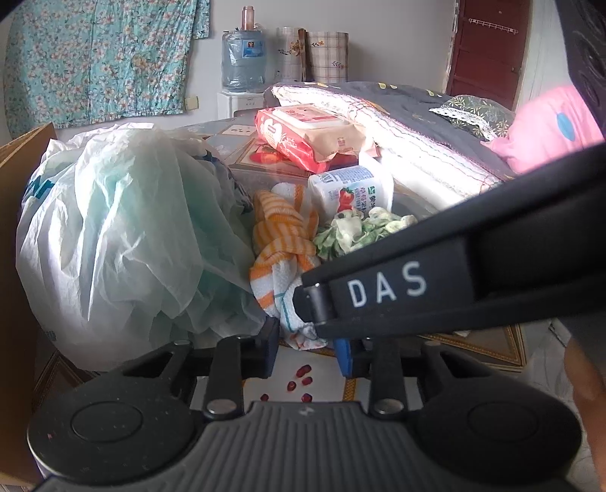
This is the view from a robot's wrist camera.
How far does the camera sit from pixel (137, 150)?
Pixel (137, 150) sits about 11.6cm away.
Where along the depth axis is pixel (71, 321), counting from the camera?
8.9cm or so.
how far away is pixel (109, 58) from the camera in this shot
About 103.2cm.
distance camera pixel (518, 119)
The depth is 35.9cm.
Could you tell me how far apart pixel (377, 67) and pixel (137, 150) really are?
Just about 244.3cm.
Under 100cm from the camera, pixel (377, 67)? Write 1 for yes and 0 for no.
0
